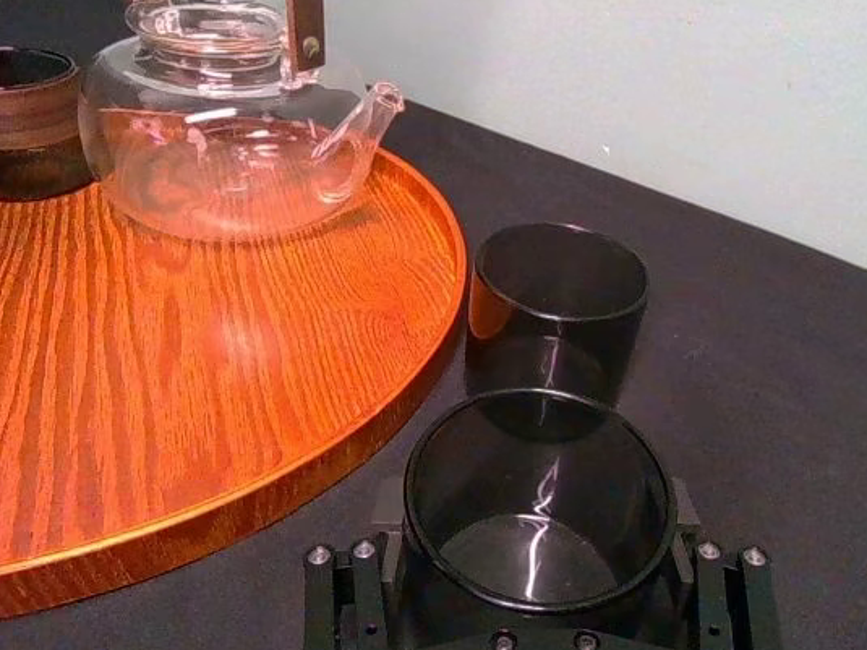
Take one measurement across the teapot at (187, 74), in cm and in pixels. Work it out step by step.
Actual size ≈ 12.7 cm
Endpoints: (85, 74), (358, 74)
Size in the image = 358 - 85 = 273 px
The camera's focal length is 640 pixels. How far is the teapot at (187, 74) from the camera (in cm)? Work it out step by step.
Distance = focal length × actual size / size in the image = 640 × 12.7 / 273 = 29.8 cm
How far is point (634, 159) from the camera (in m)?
0.451
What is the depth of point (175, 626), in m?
0.174
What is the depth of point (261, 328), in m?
0.274
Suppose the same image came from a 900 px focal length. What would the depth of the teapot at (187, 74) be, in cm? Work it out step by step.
Distance = focal length × actual size / size in the image = 900 × 12.7 / 273 = 41.9 cm
